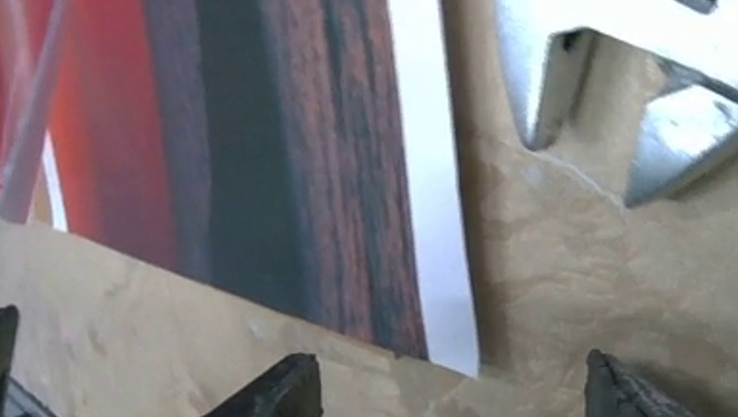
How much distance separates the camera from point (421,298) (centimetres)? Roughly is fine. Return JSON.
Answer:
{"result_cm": 19}
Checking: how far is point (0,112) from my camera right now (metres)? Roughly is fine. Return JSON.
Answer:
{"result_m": 0.44}
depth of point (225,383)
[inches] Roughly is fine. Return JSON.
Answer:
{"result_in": 12}
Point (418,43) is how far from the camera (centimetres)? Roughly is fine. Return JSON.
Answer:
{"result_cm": 17}
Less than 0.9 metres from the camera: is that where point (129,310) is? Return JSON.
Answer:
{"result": true}
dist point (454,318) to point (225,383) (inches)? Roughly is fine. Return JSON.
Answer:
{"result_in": 6}
